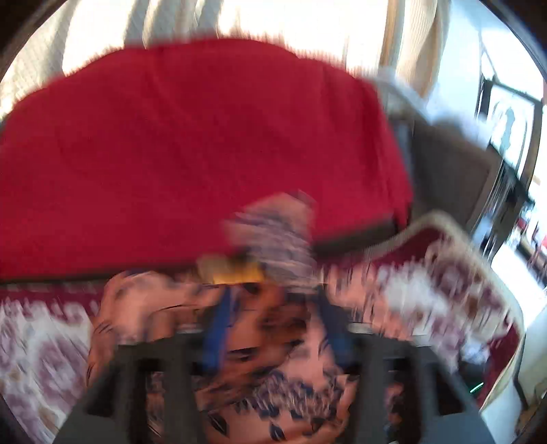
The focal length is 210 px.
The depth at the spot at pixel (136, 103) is 28.2 cm.
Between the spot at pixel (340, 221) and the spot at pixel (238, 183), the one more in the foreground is the spot at pixel (238, 183).
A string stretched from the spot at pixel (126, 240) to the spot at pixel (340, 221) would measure 42.8 cm.
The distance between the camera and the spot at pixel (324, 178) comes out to 41.5 cm.
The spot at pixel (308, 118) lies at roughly 39.0 cm from the camera.
